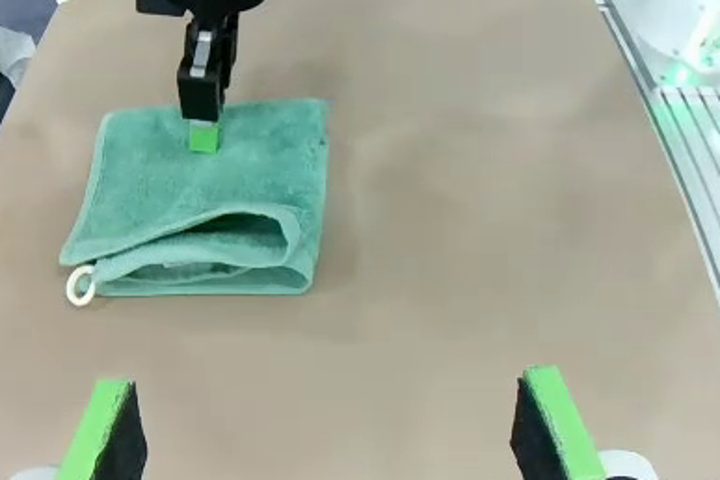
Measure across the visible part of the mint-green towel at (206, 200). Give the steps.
Physical size ≈ 19.3 cm
Endpoints: (81, 207), (325, 195)
Size in pixels = sqrt((325 - 81)^2 + (207 - 195)^2) = 244 px
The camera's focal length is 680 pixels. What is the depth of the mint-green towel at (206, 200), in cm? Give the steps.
Depth = focal length * physical size / size in pixels = 680 * 19.3 / 244 = 53.8 cm
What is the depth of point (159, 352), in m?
0.44
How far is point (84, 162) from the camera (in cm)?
54.8
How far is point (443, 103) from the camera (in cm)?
57.9
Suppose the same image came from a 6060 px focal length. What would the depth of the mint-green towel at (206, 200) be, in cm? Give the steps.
Depth = focal length * physical size / size in pixels = 6060 * 19.3 / 244 = 479.3 cm
